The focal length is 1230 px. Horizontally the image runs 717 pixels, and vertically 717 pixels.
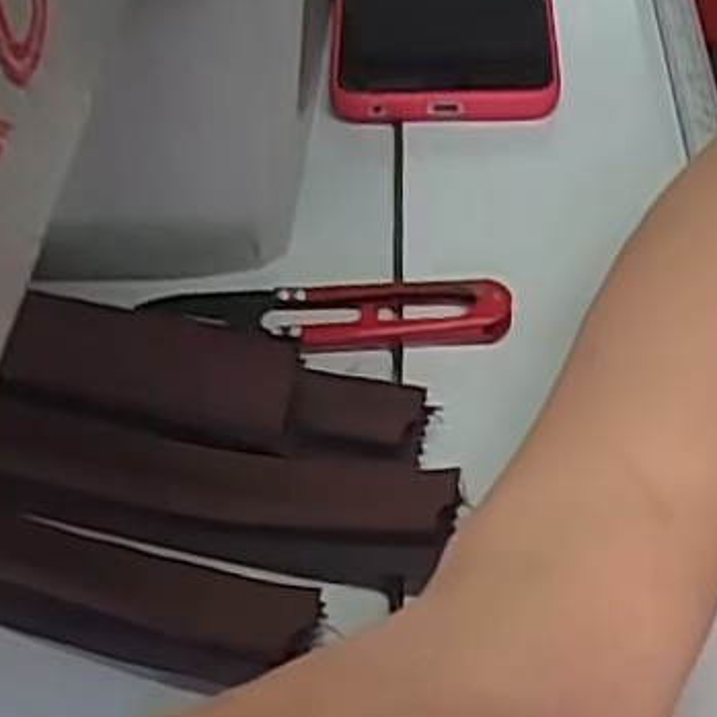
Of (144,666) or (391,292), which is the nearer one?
(144,666)

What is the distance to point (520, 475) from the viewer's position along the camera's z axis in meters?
0.255

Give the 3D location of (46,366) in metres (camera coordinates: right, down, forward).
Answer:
(-0.082, 0.002, 0.325)

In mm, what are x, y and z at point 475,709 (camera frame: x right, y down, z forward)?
(20, 61, 209)

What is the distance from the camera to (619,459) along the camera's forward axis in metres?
0.245

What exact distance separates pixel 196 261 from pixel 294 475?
0.085m

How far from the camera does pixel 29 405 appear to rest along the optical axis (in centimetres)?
33.9

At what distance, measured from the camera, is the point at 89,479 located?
1.042 ft

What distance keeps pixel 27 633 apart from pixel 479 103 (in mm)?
225

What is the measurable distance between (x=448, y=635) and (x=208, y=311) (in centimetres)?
17.0

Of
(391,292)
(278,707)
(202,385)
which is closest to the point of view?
(278,707)

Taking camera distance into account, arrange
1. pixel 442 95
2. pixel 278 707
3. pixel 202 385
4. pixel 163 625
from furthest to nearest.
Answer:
pixel 442 95
pixel 202 385
pixel 163 625
pixel 278 707

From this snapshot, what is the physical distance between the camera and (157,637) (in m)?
0.283

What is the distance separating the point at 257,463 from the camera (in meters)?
0.319

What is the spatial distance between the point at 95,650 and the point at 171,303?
0.391ft

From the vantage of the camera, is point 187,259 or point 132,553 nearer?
point 132,553

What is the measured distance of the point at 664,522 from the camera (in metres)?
0.236

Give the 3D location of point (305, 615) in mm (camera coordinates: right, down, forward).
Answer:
(-13, 60, 283)

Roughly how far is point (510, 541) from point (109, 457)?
5.04 inches

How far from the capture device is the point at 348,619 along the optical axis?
0.301 m

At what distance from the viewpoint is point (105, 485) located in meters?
0.317

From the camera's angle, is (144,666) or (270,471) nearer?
(144,666)

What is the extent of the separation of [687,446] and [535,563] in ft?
0.135
